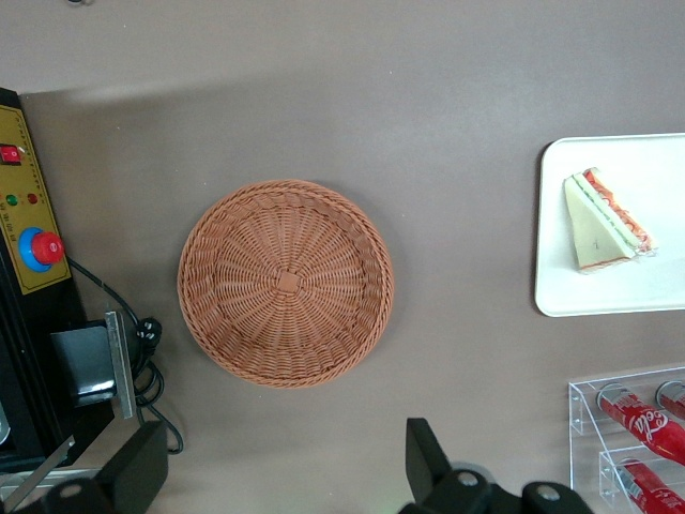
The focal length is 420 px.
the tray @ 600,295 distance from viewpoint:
25.0 inches
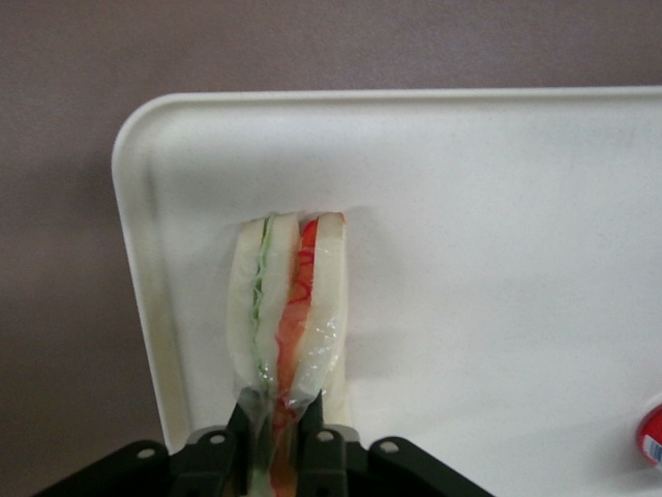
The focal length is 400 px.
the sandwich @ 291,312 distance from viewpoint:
5.6 inches
